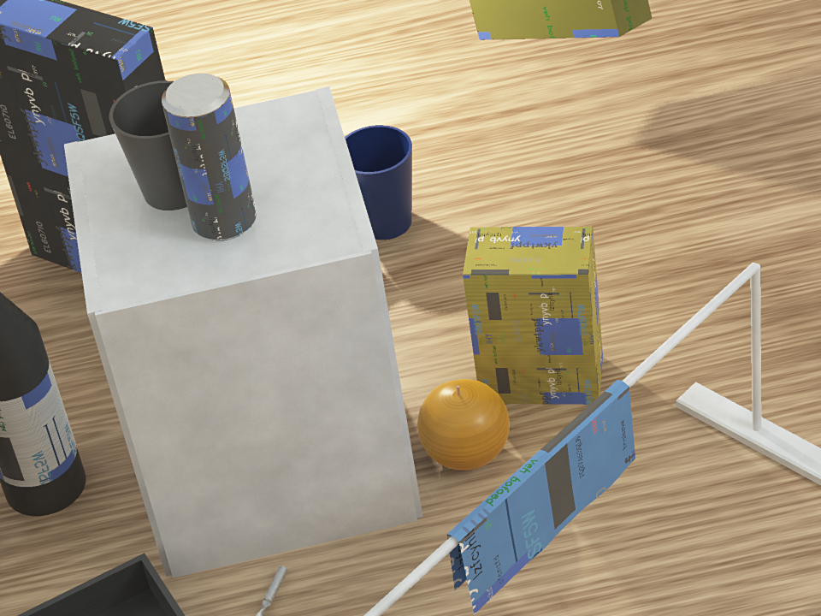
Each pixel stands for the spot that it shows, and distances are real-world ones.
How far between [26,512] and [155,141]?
17.41 inches

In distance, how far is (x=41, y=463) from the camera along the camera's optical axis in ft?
6.34

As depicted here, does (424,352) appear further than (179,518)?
Yes

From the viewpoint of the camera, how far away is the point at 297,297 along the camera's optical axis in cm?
171.6

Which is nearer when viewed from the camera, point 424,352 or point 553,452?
point 553,452

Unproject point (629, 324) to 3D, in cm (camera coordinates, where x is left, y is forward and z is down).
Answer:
(-20.9, 206.8, 1.6)

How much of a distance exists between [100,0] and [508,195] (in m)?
0.64

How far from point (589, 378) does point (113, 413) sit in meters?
0.46

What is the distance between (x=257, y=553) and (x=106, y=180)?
357 mm

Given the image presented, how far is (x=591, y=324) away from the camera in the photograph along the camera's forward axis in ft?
6.32

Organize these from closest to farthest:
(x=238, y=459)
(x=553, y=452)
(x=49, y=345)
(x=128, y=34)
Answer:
(x=553, y=452)
(x=238, y=459)
(x=128, y=34)
(x=49, y=345)

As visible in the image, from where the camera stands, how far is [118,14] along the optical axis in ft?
8.37

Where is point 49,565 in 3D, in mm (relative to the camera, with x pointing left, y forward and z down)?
(323, 1930, 230)

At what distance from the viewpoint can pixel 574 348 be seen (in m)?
1.95

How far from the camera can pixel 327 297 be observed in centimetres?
172.2

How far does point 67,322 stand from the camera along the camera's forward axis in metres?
2.16

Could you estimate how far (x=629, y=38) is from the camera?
7.874 ft
